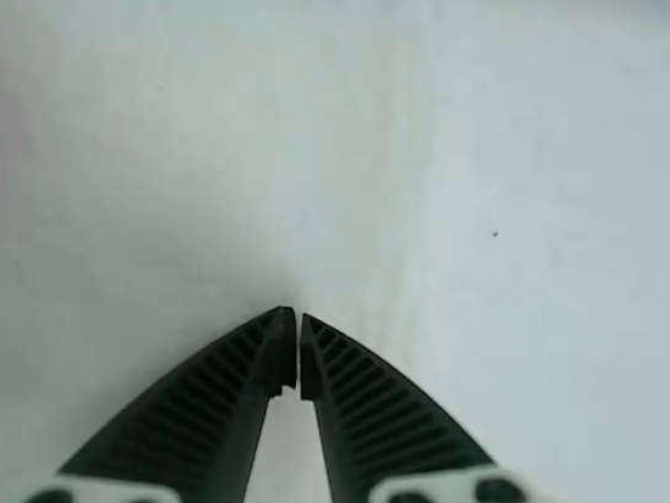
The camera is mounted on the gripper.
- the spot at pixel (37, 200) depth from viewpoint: 12 centimetres
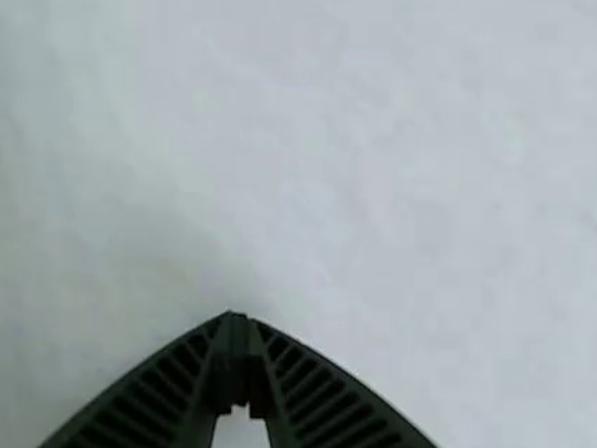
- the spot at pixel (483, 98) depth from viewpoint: 11 centimetres
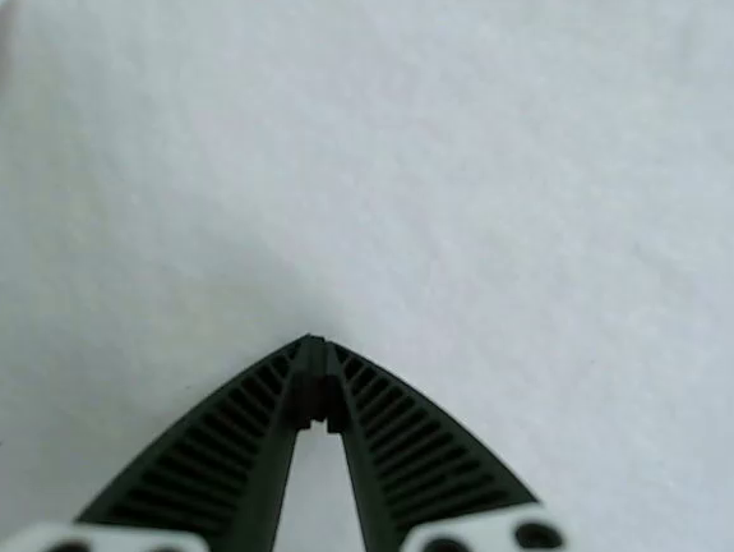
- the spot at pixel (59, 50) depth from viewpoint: 12 centimetres
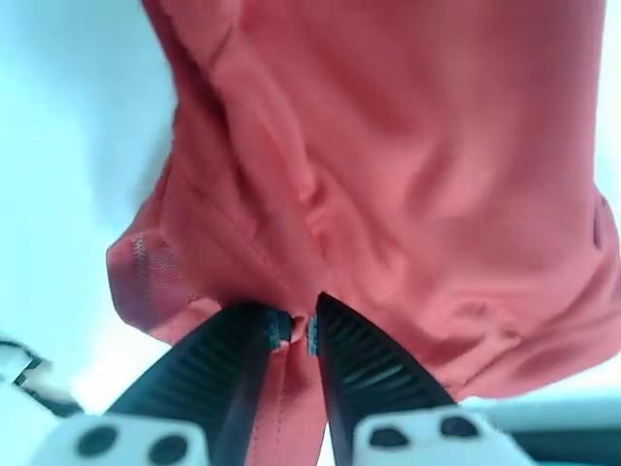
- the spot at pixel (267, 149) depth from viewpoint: 15 centimetres
